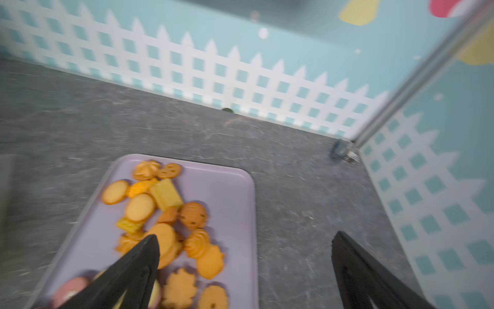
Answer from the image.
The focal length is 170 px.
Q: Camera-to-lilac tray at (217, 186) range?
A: 14 in.
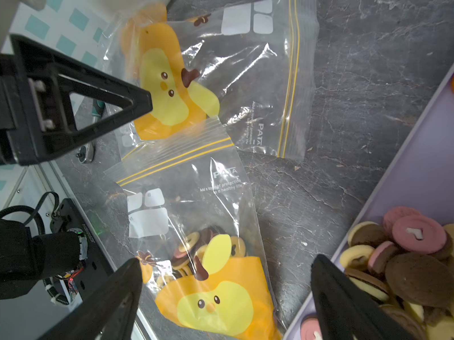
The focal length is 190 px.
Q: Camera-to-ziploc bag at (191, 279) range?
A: 7 in.
